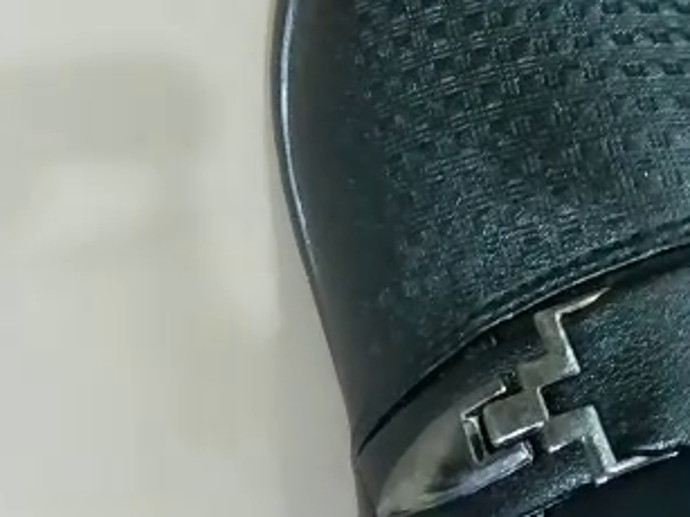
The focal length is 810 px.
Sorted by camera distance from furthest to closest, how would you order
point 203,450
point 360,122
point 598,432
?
point 203,450, point 360,122, point 598,432

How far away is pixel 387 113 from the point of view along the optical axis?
4.91 inches

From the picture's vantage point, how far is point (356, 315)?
0.130 meters

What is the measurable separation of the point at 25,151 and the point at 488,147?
85 millimetres

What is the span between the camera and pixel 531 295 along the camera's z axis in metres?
0.107

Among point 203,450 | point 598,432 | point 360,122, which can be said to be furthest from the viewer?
point 203,450

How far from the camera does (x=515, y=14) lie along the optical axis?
116 mm

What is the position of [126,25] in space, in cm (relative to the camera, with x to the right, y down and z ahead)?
(-4.0, -4.4, 14.4)

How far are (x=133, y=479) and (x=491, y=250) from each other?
9.3cm

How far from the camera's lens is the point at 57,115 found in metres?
0.144

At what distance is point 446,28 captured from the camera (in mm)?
120

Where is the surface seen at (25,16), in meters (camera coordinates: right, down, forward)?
(-0.058, -0.046, 0.139)

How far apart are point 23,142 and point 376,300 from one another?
2.87 inches

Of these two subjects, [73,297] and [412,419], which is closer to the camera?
[412,419]

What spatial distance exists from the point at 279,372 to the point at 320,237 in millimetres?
37

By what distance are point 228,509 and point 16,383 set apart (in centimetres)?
5.3

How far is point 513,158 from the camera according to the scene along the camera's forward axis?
0.368 feet

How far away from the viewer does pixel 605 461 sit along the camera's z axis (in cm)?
9.5

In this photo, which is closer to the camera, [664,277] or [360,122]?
[664,277]

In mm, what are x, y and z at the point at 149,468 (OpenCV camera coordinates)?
(-41, 43, 161)

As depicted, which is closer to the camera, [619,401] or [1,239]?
[619,401]

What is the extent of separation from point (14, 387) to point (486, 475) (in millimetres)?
97

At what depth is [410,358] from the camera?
0.118m
